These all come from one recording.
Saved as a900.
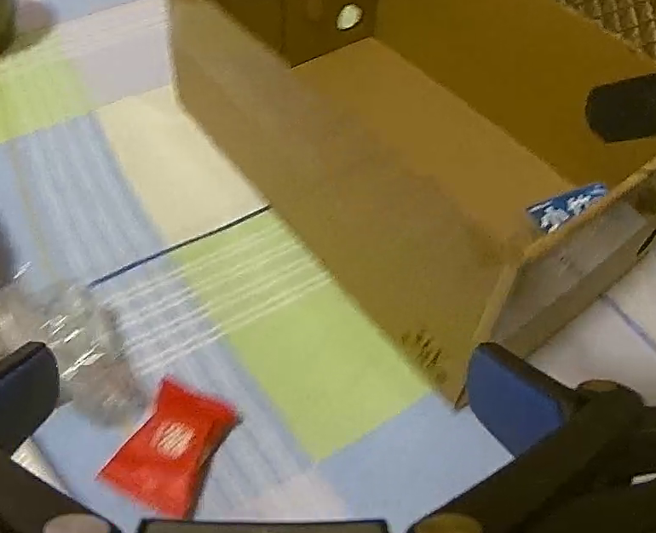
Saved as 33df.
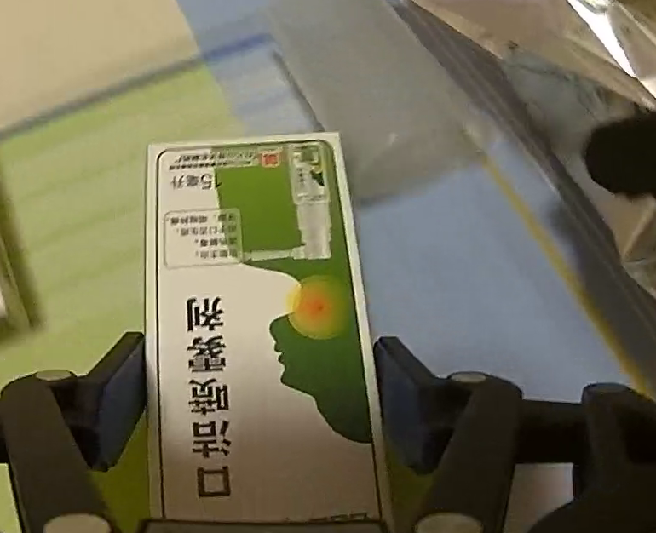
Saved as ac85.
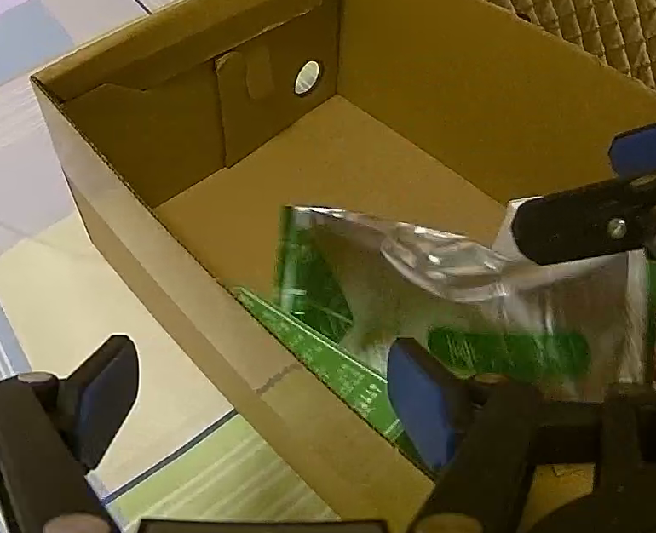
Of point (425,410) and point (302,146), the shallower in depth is point (425,410).
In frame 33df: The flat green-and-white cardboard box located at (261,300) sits 0.151 m from the camera.
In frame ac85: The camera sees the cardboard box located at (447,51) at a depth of 0.351 m.
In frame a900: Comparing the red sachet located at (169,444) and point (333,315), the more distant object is point (333,315).
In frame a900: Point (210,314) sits 0.379 m from the camera.
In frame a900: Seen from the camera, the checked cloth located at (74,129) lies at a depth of 0.477 m.
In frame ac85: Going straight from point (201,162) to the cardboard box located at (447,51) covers 0.165 m.
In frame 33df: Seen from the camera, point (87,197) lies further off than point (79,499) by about 0.126 m.
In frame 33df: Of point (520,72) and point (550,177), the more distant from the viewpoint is point (550,177).
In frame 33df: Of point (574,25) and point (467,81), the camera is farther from point (467,81).
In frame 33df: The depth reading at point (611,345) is 0.194 m.
